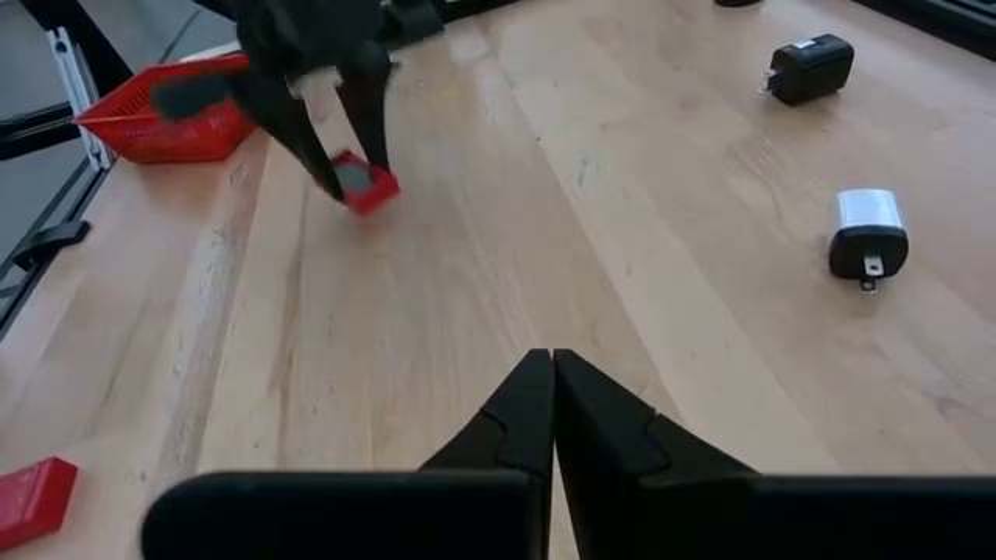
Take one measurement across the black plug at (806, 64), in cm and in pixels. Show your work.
Real size ~ 3.7 cm
Opposite edges: (800, 43), (816, 96)
Apparent size = sqrt((816 - 800)**2 + (96 - 43)**2) = 55 px
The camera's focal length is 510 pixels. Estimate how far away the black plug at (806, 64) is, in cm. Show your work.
Distance = focal length * real size / apparent size = 510 * 3.7 / 55 = 34.3 cm
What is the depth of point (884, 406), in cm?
20.3
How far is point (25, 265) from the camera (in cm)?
42.8
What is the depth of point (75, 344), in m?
0.34
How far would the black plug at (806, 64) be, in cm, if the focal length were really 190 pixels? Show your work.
Distance = focal length * real size / apparent size = 190 * 3.7 / 55 = 12.8 cm
